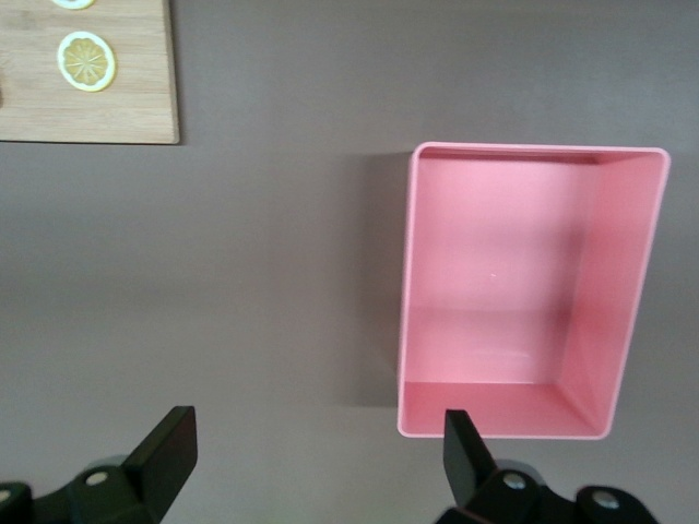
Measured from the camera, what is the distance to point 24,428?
0.587 metres

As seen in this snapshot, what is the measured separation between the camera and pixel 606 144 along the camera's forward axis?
1.586 feet

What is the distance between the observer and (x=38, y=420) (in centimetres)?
58.4

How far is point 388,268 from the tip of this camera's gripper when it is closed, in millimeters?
368

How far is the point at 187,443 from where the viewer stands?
14.4 centimetres

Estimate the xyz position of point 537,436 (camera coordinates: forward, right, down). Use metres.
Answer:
(0.472, 0.209, 0.194)

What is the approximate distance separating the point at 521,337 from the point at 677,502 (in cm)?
37.3

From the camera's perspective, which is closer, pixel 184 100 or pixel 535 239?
pixel 184 100

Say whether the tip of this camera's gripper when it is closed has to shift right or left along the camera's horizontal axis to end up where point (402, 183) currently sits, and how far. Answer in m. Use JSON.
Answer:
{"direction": "right", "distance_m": 0.070}

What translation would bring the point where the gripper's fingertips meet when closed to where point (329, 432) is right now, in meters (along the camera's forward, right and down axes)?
(0.426, -0.021, 0.177)

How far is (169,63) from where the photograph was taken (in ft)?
1.474

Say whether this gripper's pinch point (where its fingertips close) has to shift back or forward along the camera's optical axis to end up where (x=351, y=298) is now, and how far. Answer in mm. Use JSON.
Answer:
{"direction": "forward", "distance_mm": 371}

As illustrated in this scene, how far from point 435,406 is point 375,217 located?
243mm

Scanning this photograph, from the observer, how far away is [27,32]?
0.440 m

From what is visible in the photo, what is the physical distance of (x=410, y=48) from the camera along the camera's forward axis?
1.497 ft

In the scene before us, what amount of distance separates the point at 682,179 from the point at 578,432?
32.1 cm

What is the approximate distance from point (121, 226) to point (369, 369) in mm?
359

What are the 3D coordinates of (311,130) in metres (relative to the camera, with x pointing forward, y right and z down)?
(0.479, -0.046, -0.152)

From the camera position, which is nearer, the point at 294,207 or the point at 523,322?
the point at 294,207

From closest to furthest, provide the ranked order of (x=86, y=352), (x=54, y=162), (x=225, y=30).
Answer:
1. (x=225, y=30)
2. (x=54, y=162)
3. (x=86, y=352)

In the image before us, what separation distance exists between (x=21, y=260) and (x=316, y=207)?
1.227 feet

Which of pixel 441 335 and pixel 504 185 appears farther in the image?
pixel 441 335

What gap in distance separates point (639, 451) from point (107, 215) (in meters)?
0.781

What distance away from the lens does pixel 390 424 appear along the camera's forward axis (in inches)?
23.05

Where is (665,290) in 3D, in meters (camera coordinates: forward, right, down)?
(0.532, 0.398, 0.034)

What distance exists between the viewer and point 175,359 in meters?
0.558

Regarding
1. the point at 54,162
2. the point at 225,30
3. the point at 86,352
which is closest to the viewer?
the point at 225,30
